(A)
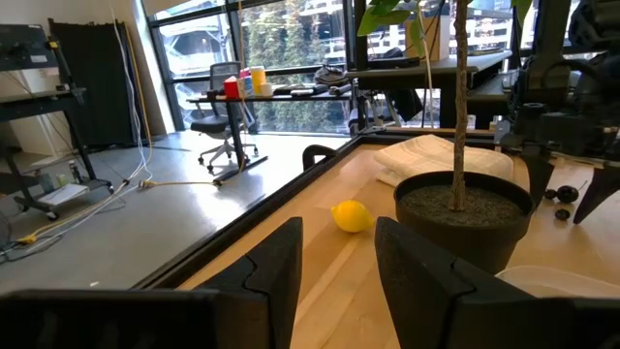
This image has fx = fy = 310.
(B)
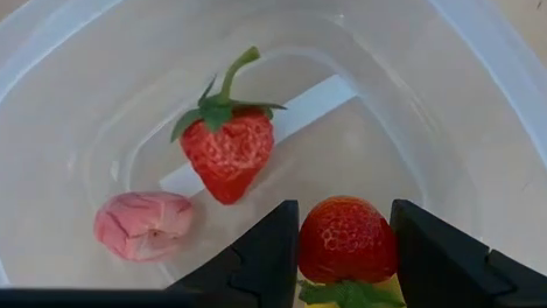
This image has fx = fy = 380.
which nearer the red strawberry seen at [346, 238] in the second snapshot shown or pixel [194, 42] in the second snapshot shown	the red strawberry seen at [346, 238] in the second snapshot shown
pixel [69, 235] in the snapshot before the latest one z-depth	2.23 metres
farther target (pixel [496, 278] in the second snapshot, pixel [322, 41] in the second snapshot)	pixel [322, 41] in the second snapshot
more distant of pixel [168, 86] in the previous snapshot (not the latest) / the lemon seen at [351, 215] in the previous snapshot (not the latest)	pixel [168, 86] in the previous snapshot (not the latest)
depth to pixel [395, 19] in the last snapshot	0.17 metres
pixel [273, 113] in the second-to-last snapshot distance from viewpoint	3.89 metres
